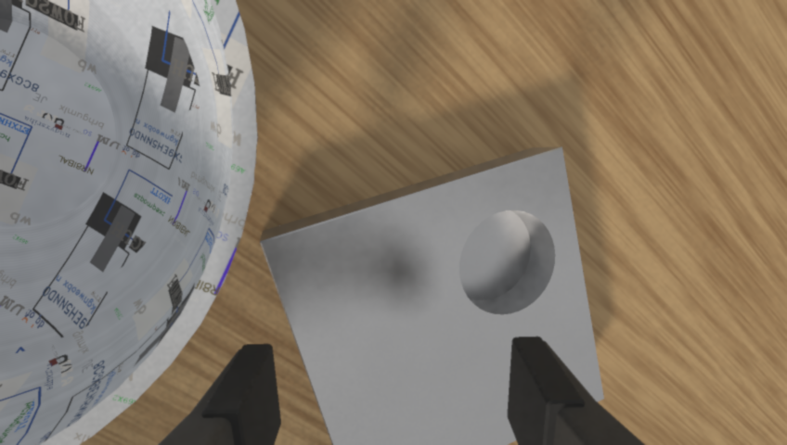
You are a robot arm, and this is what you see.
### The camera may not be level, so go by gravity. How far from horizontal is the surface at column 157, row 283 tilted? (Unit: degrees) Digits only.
59

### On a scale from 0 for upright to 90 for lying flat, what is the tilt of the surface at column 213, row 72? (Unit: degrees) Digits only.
25

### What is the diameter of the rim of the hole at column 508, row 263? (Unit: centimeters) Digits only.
4.0

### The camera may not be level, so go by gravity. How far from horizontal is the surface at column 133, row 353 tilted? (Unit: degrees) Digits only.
80

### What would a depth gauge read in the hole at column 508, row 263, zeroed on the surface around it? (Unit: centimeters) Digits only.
1.6

